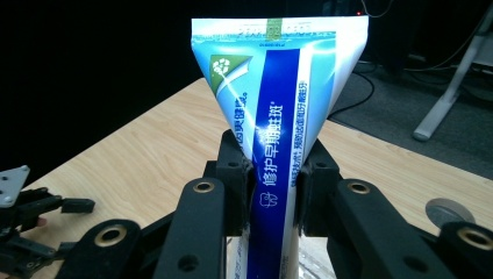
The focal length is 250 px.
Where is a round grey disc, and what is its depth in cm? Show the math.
Position in the image: (444, 210)
Opposite edges: (427, 215), (466, 208)
Span in pixels = √((466 − 427)² + (215 − 208)²) = 40 px
Real span ≈ 4.6 cm
Distance from the camera = focal length × real span / span in pixels = 250 × 4.6 / 40 = 28.8 cm
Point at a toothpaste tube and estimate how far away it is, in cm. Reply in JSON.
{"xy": [278, 122], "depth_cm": 7.9}
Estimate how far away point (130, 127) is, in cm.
52.0
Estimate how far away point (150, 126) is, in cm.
51.3
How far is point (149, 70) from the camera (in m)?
0.778
